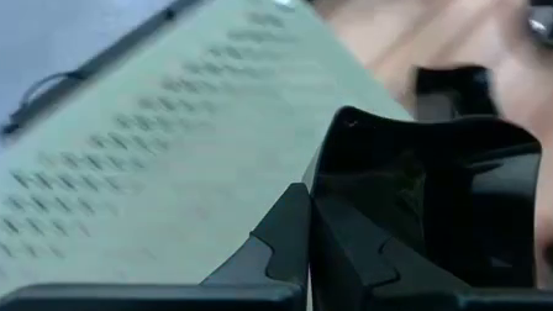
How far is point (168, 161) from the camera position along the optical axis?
8.20 inches

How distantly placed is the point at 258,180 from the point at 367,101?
7.9cm

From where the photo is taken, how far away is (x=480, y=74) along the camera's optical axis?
387mm

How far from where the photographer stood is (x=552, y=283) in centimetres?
37.8

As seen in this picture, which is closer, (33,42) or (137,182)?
(137,182)

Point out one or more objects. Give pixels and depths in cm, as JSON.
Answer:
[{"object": "square black dish", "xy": [438, 198], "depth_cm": 14.5}]

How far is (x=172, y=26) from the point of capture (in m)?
0.221

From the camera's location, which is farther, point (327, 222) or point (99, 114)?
point (99, 114)

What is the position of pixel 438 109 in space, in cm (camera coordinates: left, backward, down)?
(-15.6, -38.2, -4.5)

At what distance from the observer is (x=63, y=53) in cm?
119.4

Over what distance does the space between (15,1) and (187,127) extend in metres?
1.328

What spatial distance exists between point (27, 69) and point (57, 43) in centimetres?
11.5

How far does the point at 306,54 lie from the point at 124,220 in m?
0.134

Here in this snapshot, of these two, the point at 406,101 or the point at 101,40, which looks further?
the point at 101,40

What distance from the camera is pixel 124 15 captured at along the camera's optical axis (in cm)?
124.2

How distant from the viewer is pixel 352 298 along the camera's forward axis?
0.069 meters

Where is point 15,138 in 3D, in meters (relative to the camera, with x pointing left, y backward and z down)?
(0.134, -0.204, -0.009)

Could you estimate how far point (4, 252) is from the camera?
190mm
